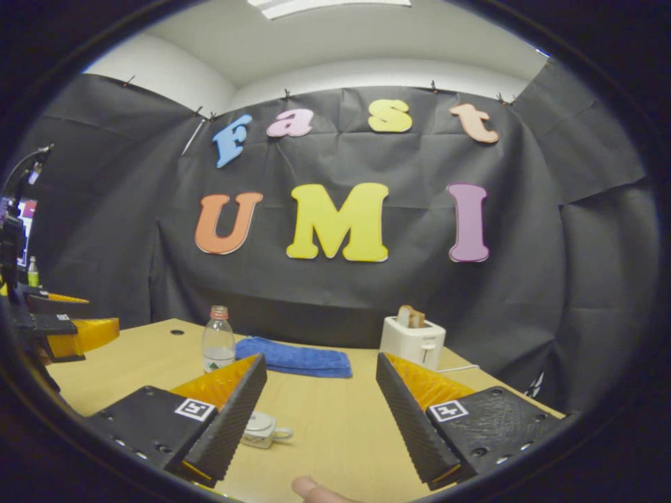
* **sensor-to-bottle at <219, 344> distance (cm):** 33.6
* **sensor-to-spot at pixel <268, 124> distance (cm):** 93.1
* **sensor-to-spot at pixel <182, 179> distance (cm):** 91.8
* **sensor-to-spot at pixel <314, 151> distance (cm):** 83.8
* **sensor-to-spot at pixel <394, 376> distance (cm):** 10.6
